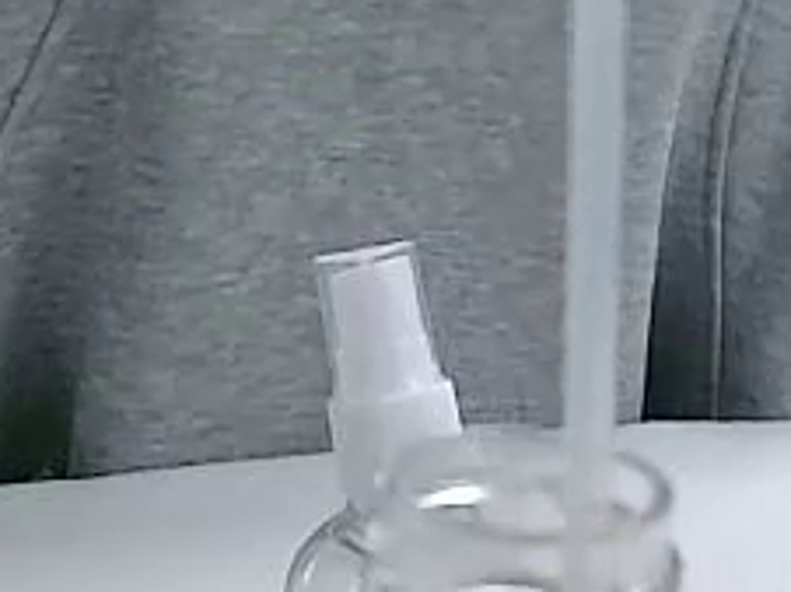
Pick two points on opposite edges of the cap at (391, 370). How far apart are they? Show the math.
Real span ≈ 1.7 cm
Edges: (335, 382), (435, 362)
Apparent span = √((435 - 335)² + (382 - 362)²) = 102 px
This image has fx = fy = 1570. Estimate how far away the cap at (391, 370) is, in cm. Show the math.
Depth = focal length · real span / apparent span = 1570 · 1.7 / 102 = 26.2 cm
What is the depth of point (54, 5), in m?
0.431
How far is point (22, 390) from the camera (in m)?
0.496
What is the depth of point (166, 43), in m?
0.437
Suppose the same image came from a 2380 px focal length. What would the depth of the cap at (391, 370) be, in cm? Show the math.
Depth = focal length · real span / apparent span = 2380 · 1.7 / 102 = 39.7 cm
